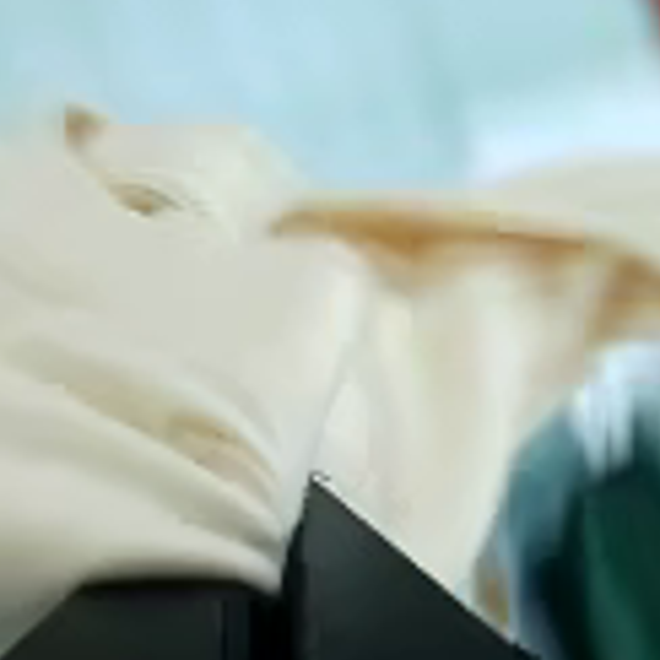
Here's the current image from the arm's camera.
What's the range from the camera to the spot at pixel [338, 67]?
Its depth is about 30.0 inches.
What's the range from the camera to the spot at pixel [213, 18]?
Its depth is about 26.8 inches.
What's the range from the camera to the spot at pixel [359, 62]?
Its depth is about 30.7 inches.
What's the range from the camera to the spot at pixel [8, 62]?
Its depth is about 22.2 inches.
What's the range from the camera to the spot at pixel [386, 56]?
Its depth is about 31.5 inches.
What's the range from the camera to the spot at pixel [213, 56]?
Its depth is about 26.6 inches.
